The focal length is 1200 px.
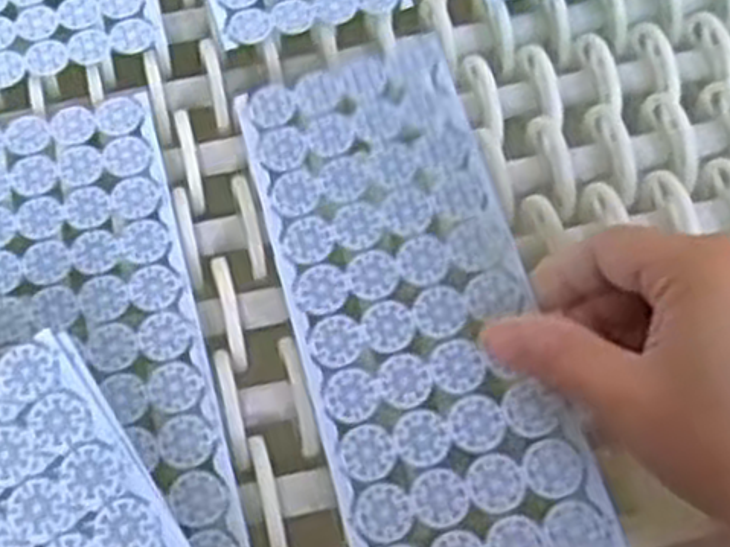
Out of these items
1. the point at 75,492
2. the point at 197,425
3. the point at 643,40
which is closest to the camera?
the point at 75,492

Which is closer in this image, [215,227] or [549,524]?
[549,524]

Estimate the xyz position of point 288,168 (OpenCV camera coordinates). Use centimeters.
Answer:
(-2.8, -3.8, 43.6)

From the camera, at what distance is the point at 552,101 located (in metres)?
0.48

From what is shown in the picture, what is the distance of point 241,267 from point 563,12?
0.17m

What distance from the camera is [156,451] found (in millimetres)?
391

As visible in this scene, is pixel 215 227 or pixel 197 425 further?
pixel 215 227

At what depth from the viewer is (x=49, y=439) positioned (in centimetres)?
35.6

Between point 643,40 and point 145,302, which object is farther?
point 643,40

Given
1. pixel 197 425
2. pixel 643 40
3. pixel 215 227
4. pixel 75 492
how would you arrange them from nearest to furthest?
1. pixel 75 492
2. pixel 197 425
3. pixel 215 227
4. pixel 643 40

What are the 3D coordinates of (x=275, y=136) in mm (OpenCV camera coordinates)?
(-33, -51, 443)

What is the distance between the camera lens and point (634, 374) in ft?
1.15

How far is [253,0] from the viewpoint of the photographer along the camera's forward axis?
48.6 centimetres

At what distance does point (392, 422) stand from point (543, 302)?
0.06 m

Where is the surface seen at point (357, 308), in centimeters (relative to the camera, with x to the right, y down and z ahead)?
(-0.3, 1.2, 41.2)

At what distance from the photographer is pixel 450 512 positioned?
1.264 ft

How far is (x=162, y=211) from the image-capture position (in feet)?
1.43

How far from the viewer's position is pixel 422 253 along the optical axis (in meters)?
0.42

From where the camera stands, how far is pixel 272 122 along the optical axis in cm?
44.5

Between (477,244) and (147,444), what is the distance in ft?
0.42

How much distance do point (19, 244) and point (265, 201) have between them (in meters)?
0.09

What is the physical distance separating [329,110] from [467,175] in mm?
58

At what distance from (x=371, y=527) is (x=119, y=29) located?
22.5 centimetres
